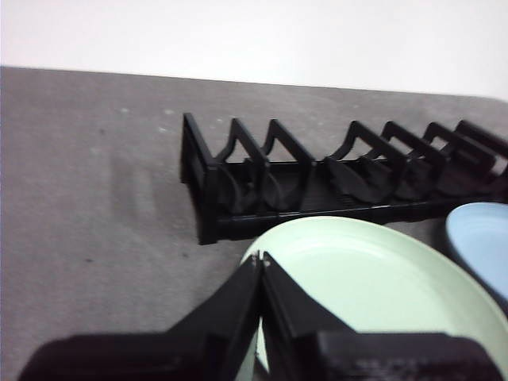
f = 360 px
- Which is closer to your fingertips, the green plate at (374, 278) or the blue plate at (480, 239)?
- the green plate
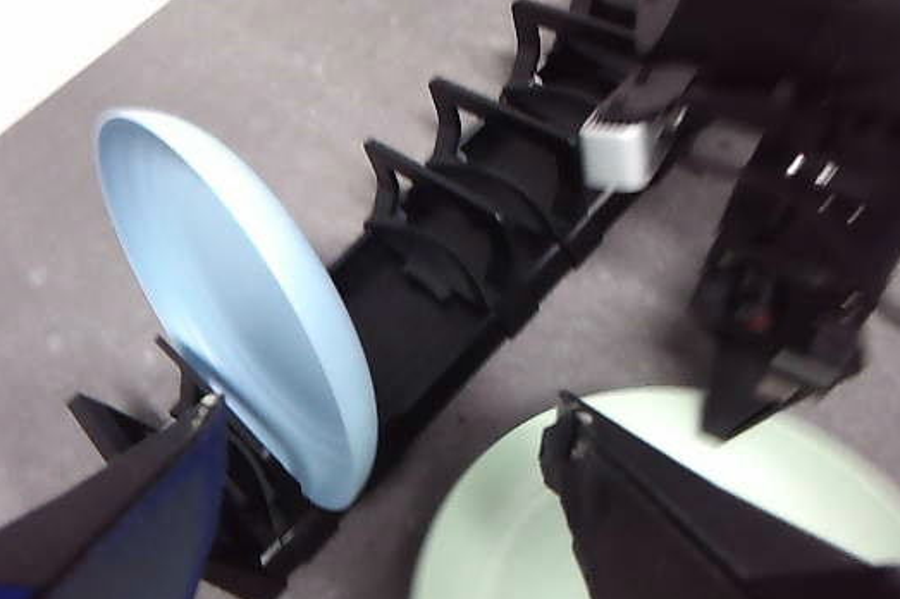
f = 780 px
- Which is closer to your fingertips, the green plate at (515, 574) or the blue plate at (241, 296)?
- the green plate
